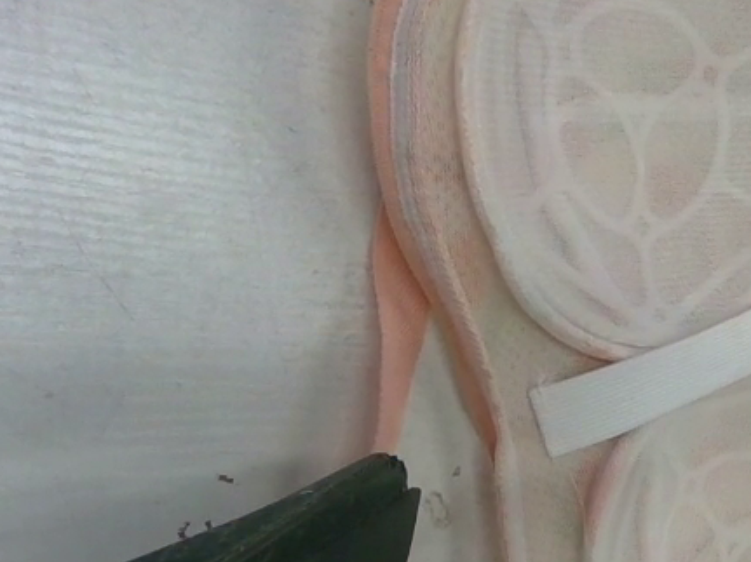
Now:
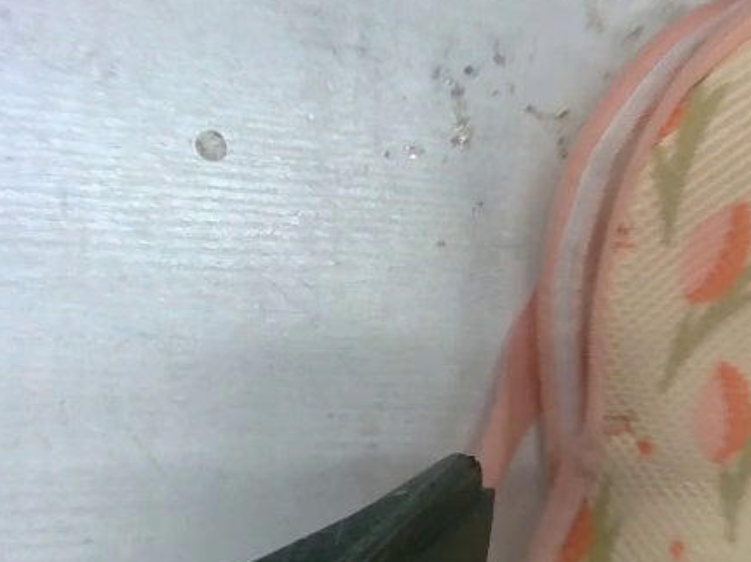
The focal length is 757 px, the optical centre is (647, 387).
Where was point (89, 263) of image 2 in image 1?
[48, 75]
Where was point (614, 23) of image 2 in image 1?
out of view
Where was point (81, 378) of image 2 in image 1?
[39, 207]
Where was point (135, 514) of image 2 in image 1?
[104, 368]
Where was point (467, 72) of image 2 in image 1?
out of view
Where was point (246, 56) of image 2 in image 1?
out of view
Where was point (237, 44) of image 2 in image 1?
out of view
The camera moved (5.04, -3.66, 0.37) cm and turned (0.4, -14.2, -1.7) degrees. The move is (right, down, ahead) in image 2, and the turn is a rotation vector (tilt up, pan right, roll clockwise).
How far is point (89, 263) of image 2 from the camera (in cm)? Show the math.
In image 1: (48, 75)
Lens distortion: too large to triangulate
Depth ~ 17.3 cm
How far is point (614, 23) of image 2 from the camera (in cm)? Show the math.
In image 1: out of view, so can't triangulate
Depth ~ 22.1 cm
